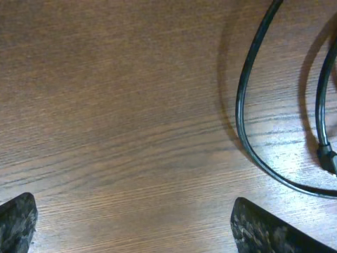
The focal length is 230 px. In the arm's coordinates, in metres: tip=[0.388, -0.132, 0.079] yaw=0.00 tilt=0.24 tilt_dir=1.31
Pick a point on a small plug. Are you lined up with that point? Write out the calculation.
Small plug: pixel (331, 159)
Spot straight below the gripper: (130, 144)
Error right in the picture ≈ 0.168 m
Error up in the picture ≈ -0.012 m
Picture right, in the arm's axes = (cos(yaw), sin(yaw)) = (cos(0.00), sin(0.00)) = (1.000, 0.000)
Picture up, in the arm's axes = (-sin(yaw), cos(yaw)) = (0.000, 1.000)
Move = error right * picture right + error up * picture up = 0.168 * (1.000, 0.000) + (-0.012) * (0.000, 1.000) = (0.168, -0.012) m
Target = tip + move = (0.388, -0.132) + (0.168, -0.012) = (0.556, -0.144) m
Distance to move = sqrt(0.168^2 + (-0.012)^2) = 0.168 m
Lined up (within 0.02 m)? 0.168 >= 0.02, so no
